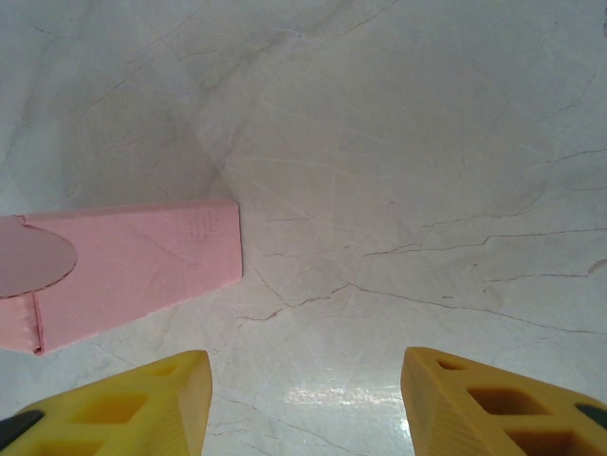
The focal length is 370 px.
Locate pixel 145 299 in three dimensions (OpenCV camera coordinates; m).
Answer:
(-0.059, 0.027, 0.143)

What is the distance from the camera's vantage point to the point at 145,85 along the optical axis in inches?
8.54

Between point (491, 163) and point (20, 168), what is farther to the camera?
point (20, 168)

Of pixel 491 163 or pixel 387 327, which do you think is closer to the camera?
pixel 491 163

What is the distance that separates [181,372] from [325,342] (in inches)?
4.42

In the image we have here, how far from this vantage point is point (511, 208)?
0.140m

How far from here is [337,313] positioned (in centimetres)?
17.6

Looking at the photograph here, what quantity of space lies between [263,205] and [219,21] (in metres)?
0.097

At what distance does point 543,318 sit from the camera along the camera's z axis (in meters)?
0.138

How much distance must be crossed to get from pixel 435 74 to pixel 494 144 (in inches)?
1.42

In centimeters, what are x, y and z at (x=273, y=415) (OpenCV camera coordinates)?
(-1.4, 10.0, 19.9)

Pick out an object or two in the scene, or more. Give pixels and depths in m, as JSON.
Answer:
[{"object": "box", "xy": [123, 271], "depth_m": 0.134}]

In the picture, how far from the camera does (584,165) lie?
12.8cm

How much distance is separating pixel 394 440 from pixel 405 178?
119 mm

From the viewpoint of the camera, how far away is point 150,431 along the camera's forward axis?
2.37 inches

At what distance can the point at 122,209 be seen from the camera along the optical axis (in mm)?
139

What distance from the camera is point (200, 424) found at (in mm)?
85

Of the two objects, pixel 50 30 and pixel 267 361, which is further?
pixel 50 30
